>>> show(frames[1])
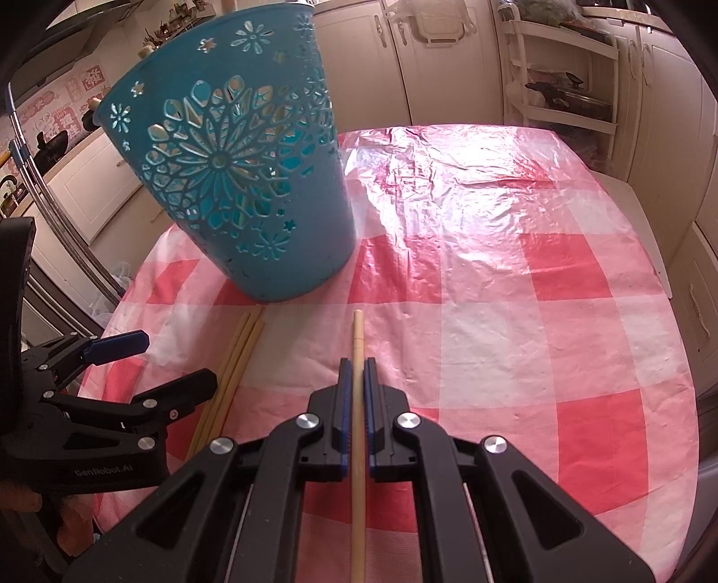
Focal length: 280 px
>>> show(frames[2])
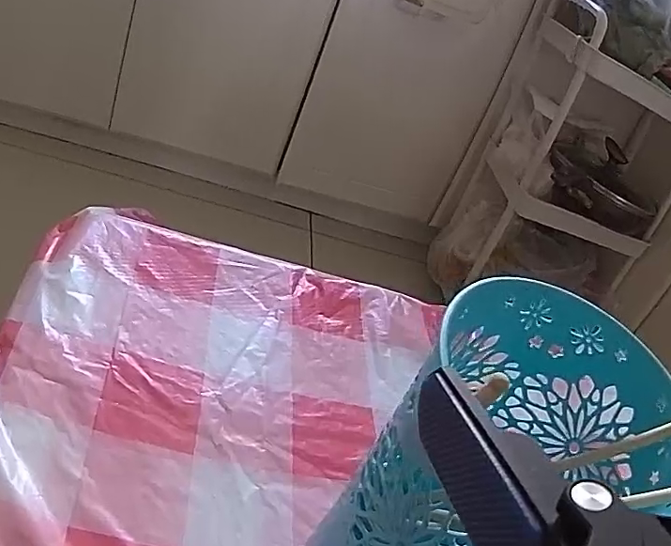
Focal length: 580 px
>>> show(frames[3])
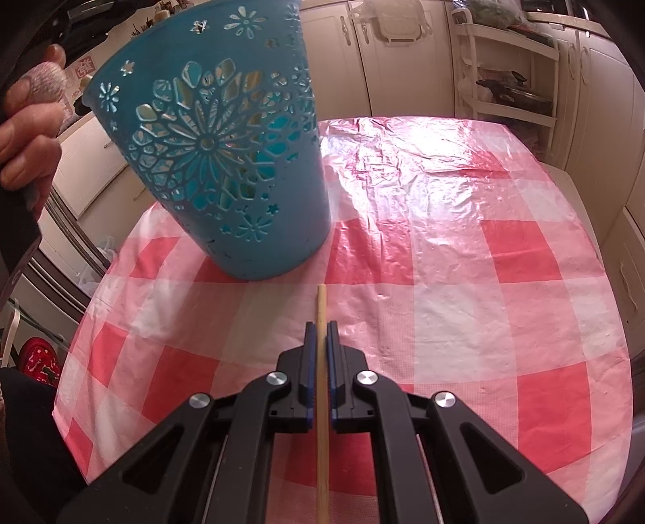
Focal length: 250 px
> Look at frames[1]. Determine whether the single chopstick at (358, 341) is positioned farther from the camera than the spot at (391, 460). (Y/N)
Y
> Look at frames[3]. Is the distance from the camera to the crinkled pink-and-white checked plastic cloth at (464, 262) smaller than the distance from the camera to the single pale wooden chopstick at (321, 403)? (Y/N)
N
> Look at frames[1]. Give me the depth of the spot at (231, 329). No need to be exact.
The depth at the spot at (231, 329) is 7 inches.
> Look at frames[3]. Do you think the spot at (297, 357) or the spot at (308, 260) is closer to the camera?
The nearer to the camera, of the spot at (297, 357) and the spot at (308, 260), is the spot at (297, 357).
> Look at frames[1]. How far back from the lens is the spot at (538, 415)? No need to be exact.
The spot at (538, 415) is at a depth of 4 inches.
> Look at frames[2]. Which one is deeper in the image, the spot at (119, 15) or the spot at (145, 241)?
Checking the spot at (145, 241) against the spot at (119, 15), the farther from the camera turns out to be the spot at (119, 15).
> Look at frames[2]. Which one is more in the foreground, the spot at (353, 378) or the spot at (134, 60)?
Between the spot at (353, 378) and the spot at (134, 60), the one that comes first in depth is the spot at (353, 378).
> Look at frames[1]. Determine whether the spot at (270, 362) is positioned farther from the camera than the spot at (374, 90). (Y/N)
N
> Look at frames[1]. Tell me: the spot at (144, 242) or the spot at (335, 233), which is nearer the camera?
Of the spot at (144, 242) and the spot at (335, 233), the camera is closer to the spot at (335, 233).
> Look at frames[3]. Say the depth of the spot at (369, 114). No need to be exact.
The estimated depth of the spot at (369, 114) from the camera is 36 inches.
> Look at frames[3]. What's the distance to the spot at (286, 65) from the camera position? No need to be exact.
The spot at (286, 65) appears at a camera distance of 3 inches.
